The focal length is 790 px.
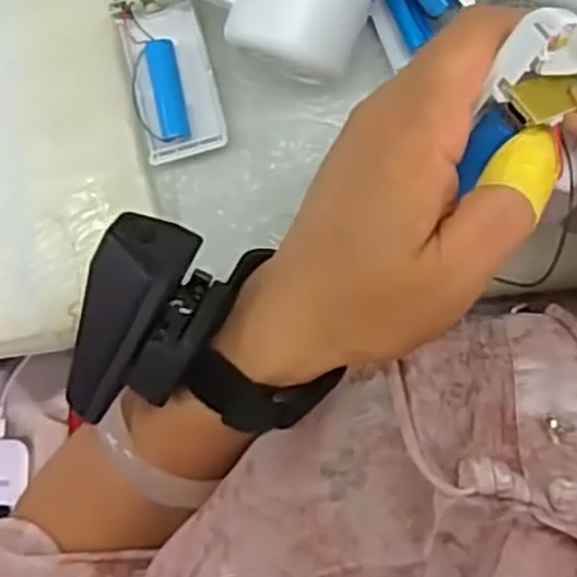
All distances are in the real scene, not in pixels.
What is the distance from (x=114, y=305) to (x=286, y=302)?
0.055 meters

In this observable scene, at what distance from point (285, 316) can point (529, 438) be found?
0.315ft

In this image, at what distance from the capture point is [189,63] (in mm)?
391

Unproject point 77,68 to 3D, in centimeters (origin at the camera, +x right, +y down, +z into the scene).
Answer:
(-10.5, -11.1, 40.1)

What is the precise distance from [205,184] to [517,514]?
22.2 centimetres

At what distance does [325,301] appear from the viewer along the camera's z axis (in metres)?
0.249

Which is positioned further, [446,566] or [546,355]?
[546,355]

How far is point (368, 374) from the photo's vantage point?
12.41 inches

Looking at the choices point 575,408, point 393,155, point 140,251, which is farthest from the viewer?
point 575,408

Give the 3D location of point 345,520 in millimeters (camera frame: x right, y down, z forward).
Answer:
(19, 72, 256)

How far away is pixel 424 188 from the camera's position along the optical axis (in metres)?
0.222

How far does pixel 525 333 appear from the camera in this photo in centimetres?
32.7

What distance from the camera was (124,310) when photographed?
26.3 centimetres

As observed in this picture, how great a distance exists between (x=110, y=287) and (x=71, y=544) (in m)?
0.117

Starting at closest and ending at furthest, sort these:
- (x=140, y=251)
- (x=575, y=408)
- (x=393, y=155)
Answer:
1. (x=393, y=155)
2. (x=140, y=251)
3. (x=575, y=408)

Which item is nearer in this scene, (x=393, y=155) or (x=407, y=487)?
(x=393, y=155)

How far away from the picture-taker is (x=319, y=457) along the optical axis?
28.0cm

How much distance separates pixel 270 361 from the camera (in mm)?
264

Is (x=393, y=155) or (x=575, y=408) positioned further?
(x=575, y=408)

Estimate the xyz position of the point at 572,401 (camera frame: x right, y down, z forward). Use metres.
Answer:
(0.105, 0.042, 0.288)

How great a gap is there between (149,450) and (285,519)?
0.070 m

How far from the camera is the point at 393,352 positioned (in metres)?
0.246

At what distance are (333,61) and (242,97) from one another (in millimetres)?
61
